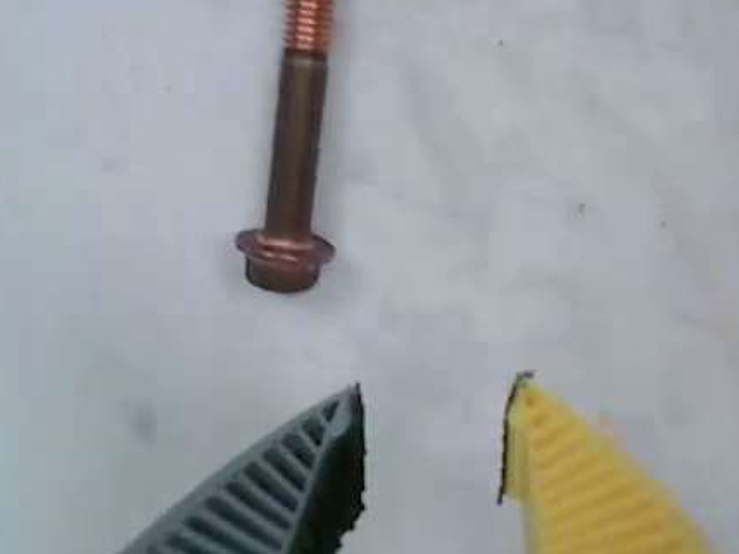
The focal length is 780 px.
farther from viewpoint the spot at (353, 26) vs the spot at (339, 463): the spot at (353, 26)
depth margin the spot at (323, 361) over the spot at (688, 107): 3 cm
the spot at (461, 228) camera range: 17 cm
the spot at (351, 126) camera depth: 17 cm
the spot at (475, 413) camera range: 18 cm
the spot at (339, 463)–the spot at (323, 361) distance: 7 cm
